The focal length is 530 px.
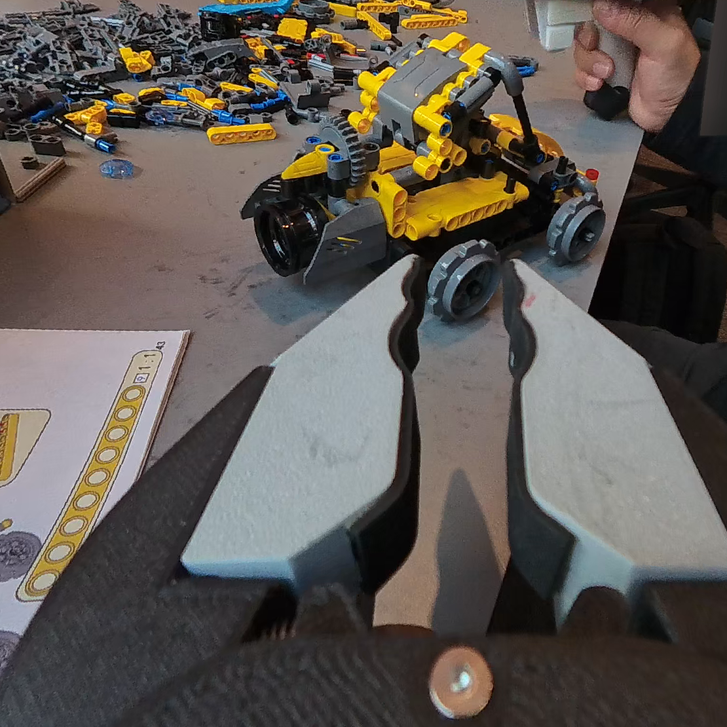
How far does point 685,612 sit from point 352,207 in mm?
186

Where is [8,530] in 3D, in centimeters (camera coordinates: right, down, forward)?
(-9.5, 4.4, 17.5)

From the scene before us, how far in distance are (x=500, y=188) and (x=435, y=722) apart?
23.2 cm

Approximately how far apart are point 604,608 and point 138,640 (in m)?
0.050

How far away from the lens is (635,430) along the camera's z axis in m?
0.076

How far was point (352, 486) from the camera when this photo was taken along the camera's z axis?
0.251ft

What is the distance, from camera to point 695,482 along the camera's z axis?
0.068 meters

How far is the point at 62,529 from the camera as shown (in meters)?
0.175

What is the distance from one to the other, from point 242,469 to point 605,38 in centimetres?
42.5

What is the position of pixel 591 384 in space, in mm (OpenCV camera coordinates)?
(39, 3, 85)

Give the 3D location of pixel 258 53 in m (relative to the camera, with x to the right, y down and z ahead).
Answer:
(-0.080, -0.254, 0.430)

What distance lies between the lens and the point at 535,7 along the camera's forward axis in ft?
1.143

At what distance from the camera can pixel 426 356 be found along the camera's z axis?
222 millimetres

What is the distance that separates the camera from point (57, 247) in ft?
0.869

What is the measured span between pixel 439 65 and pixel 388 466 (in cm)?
19.3

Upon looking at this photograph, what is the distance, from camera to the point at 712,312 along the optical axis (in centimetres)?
73.7

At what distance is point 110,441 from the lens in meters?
0.196
